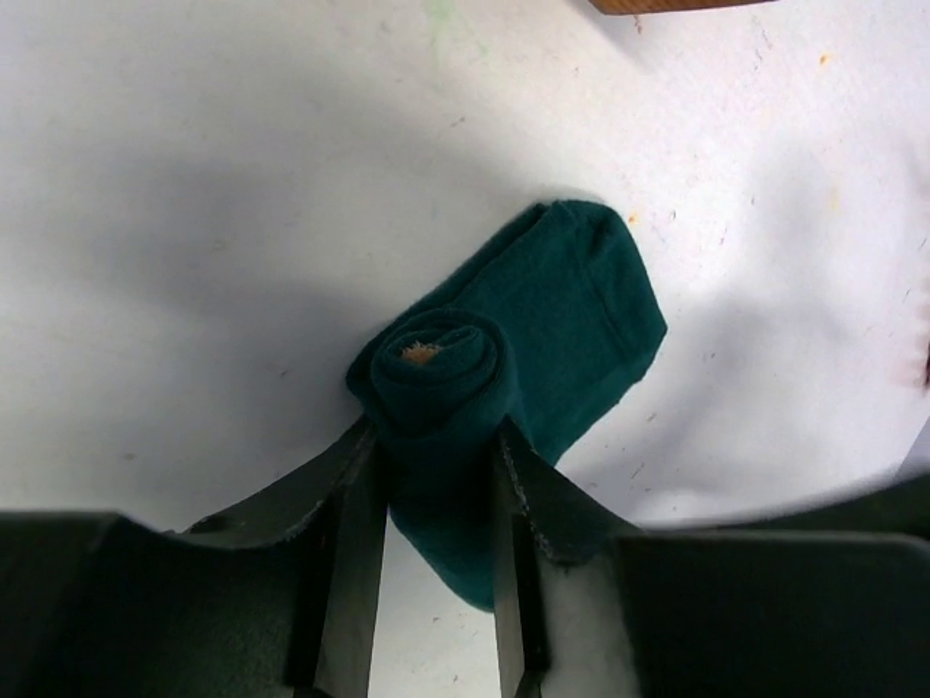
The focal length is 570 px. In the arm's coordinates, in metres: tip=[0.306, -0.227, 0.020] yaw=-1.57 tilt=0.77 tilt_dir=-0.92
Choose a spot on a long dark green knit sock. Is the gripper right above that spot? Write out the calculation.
Long dark green knit sock: pixel (544, 327)
Where the gripper would land: (413, 399)
Gap right in the image ≈ 0.040 m
Gap up in the image ≈ 0.016 m
Image right, in the arm's axes = (cos(yaw), sin(yaw)) = (cos(-1.57), sin(-1.57)) = (0.001, -1.000)
Image up, in the arm's axes = (-sin(yaw), cos(yaw)) = (1.000, 0.001)
Move = gap right · image right + gap up · image up = 0.040 · (0.001, -1.000) + 0.016 · (1.000, 0.001) = (0.016, -0.040) m
New position = tip + move = (0.306, -0.227) + (0.016, -0.040) = (0.322, -0.267) m
Length of the move = √(0.016² + (-0.040)²) = 0.043 m
Lined up (within 0.02 m)? 0.043 ≥ 0.02, so no
